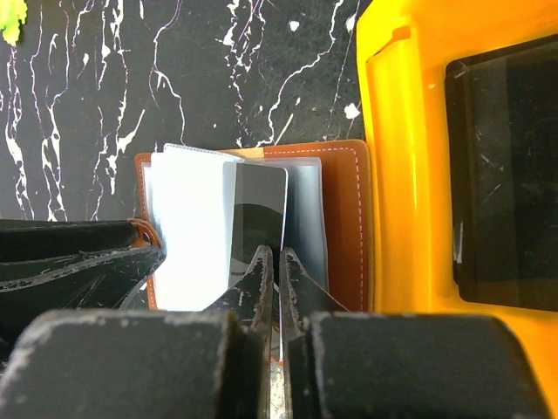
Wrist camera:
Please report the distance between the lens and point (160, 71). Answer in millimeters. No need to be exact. approx. 196 mm
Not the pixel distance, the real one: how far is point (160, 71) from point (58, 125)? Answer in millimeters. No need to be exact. approx. 111 mm
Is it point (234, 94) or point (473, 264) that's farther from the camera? point (234, 94)
